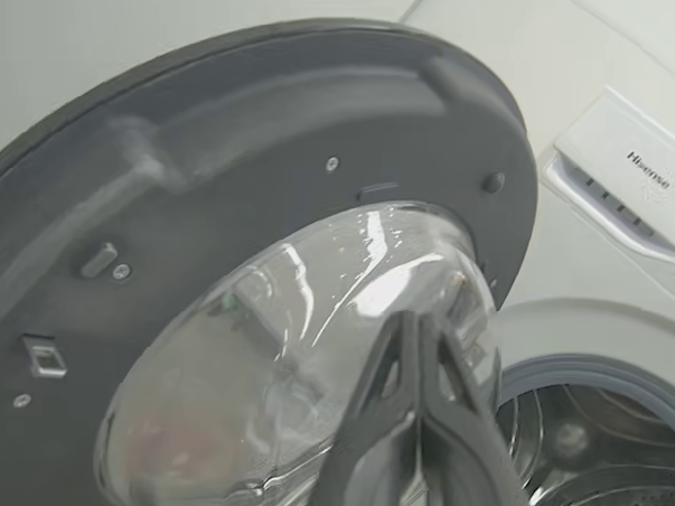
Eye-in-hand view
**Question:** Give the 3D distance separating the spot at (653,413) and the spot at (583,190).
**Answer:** Approx. 24.3 centimeters.

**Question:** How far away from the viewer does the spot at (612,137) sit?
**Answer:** Approx. 45.4 centimeters.

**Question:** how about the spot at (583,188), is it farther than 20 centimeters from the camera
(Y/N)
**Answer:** Y.

